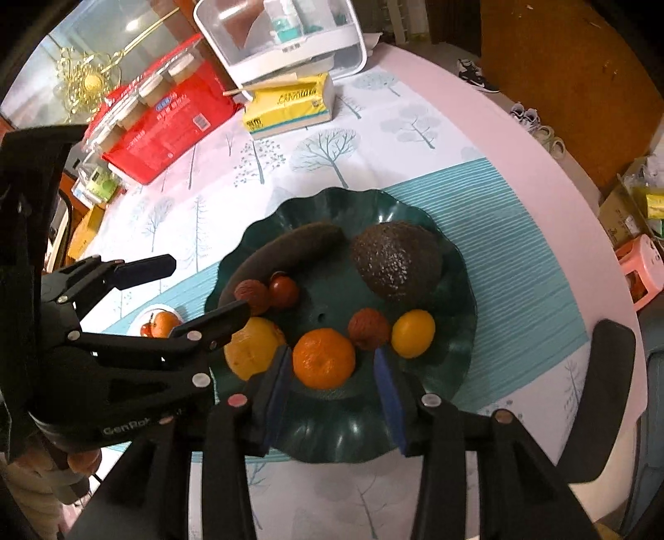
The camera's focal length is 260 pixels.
Is the gap between the camera and the spot at pixel (181, 420) smaller than 6.6 in? Return a boolean. Answer: True
how far away is the tangerine located at (324, 358) from the camera in this shot
[inches] Answer: 7
For this image, is the camera closer to the small orange fruit located at (164, 324) or not, when compared with the dark green plate located at (457, 266)? Return a boolean. Answer: False
How far back from the spot at pixel (335, 165) is the spot at pixel (121, 218) along the optical axis in inches? Answer: 6
Does the spot at pixel (226, 341) fall at a range of less than 3 in from the camera? Return a boolean. Answer: False
I'd like the distance from the camera to the spot at pixel (377, 451). [inches] Answer: 6
Depth of the spot at pixel (157, 188) from the viewer in inches? Answer: 16
How distant is the spot at pixel (335, 165) from the dark green plate located at (457, 266) in inches? Answer: 7
